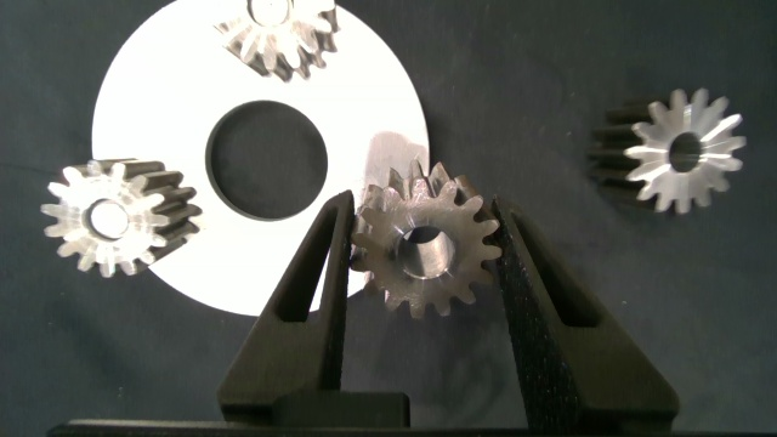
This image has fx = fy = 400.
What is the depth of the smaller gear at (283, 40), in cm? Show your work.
Real span: about 4.1 cm
Endpoints: (225, 40), (333, 40)
Span in the image = 333 - 225 = 108 px
Distance from the camera = focal length * real span / span in the image = 400 * 4.1 / 108 = 15.2 cm
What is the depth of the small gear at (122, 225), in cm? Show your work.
Real span: about 4.3 cm
Endpoints: (116, 160), (127, 274)
Span in the image = sqrt((127 - 116)^2 + (274 - 160)^2) = 115 px
Distance from the camera = focal length * real span / span in the image = 400 * 4.3 / 115 = 15.0 cm
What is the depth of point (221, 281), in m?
0.178
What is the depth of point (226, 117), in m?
0.166
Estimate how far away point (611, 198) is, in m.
0.194
